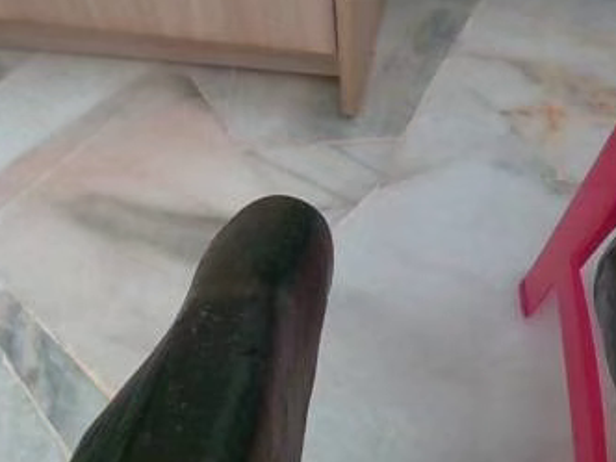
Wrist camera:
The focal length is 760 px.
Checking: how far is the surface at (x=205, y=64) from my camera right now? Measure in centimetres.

Close to 91.9cm.

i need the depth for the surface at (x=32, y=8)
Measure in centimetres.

82.8cm, roughly.

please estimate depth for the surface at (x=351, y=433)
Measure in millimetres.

646mm.

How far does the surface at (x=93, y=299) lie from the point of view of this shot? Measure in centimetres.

The surface at (x=93, y=299) sits about 75.2cm away.

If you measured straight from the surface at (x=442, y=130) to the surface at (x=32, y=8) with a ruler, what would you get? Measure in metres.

~0.452m

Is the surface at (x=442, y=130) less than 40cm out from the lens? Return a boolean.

False

